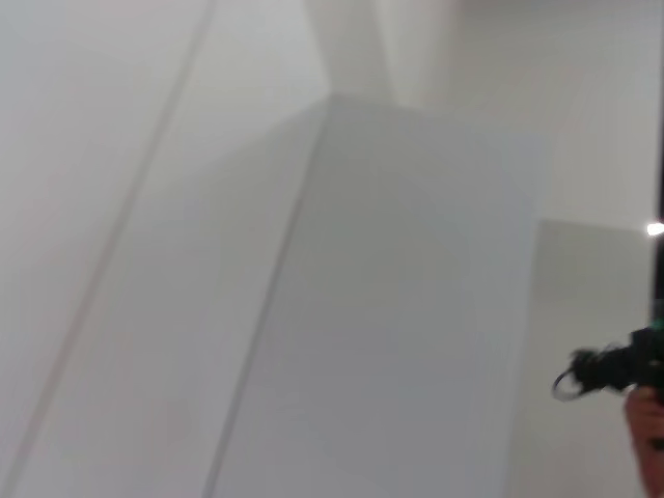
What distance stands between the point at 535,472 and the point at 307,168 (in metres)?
0.98

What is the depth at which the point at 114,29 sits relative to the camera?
1.706ft

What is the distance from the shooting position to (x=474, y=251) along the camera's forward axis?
0.86m

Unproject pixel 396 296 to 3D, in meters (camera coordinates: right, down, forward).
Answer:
(0.093, 0.058, 0.823)

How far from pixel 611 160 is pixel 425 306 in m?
1.28

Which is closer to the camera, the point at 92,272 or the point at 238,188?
the point at 92,272

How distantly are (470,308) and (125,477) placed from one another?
1.516 ft

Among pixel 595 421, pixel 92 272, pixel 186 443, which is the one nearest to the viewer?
pixel 92 272

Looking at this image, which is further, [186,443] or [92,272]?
[186,443]

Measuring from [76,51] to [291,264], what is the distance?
1.334 ft

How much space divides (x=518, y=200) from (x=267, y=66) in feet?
1.30

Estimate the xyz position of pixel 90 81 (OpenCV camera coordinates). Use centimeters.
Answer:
(-18.6, -13.6, 50.7)

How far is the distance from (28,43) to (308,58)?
49.9cm

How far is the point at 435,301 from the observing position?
0.83 metres

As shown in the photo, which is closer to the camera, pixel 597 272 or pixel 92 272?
pixel 92 272

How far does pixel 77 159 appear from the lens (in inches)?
20.03

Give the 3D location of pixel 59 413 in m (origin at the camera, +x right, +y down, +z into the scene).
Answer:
(-0.226, 0.138, 0.544)

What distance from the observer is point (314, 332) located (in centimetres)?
80.7

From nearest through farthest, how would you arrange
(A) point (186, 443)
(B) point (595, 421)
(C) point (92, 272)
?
(C) point (92, 272), (A) point (186, 443), (B) point (595, 421)

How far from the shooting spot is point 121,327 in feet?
1.98

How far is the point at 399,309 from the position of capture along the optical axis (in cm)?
81.9

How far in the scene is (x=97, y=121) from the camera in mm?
522

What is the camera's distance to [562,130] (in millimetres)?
1874
